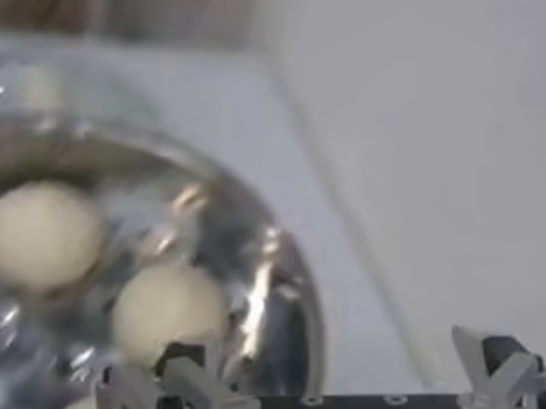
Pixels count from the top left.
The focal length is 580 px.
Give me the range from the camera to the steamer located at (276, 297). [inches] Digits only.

15.1

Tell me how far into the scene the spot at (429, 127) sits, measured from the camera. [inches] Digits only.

24.2

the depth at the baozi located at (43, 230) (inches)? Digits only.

15.0

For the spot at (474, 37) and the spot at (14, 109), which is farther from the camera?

spot at (14, 109)

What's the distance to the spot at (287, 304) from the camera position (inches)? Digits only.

14.7

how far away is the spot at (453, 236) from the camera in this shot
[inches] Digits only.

23.0

